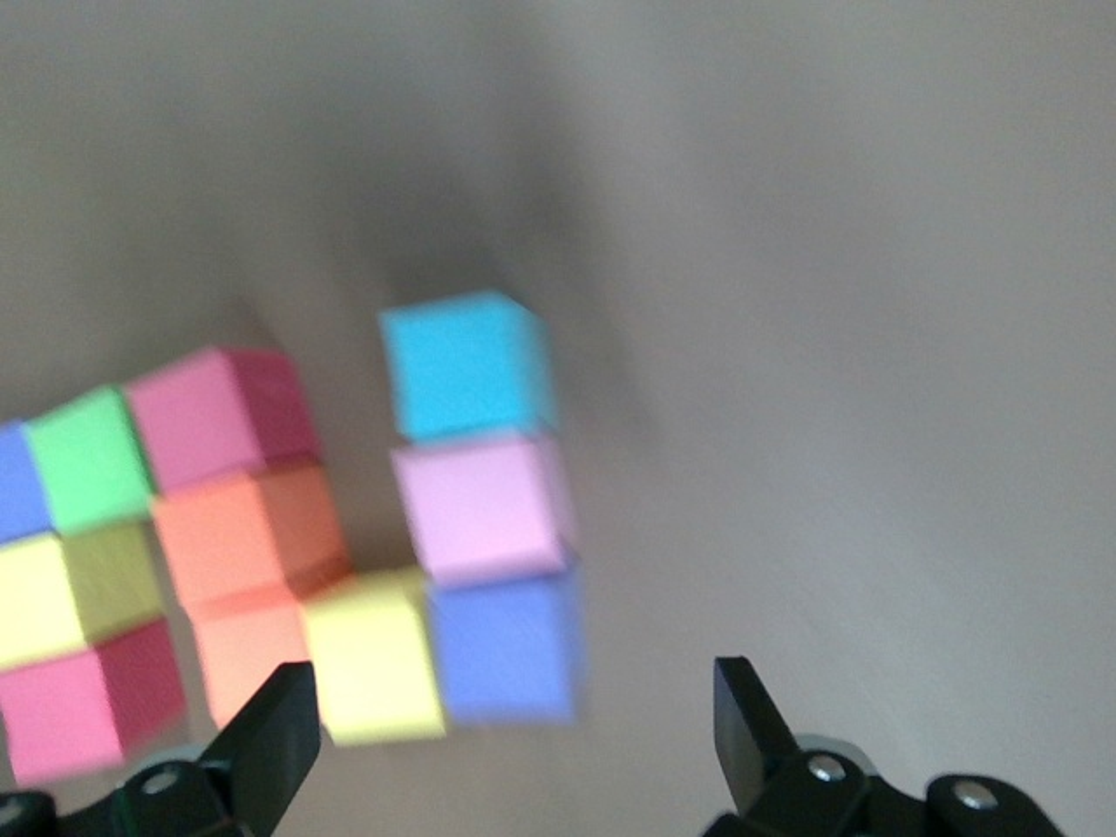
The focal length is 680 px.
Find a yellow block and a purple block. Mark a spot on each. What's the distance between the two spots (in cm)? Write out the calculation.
Yellow block: at (75, 592), depth: about 36.3 cm
Purple block: at (485, 504), depth: about 29.6 cm
Difference in the image plane: about 23.7 cm
Depth difference = 36.3 - 29.6 = 6.7 cm
Total distance = sqrt(difference in the image plane^2 + depth difference^2) = sqrt(23.7^2 + 6.7^2) = 24.6 cm
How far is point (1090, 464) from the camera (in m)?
0.32
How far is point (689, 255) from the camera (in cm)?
35.0
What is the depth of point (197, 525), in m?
0.34
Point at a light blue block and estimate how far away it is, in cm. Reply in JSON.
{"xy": [466, 356], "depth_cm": 30.0}
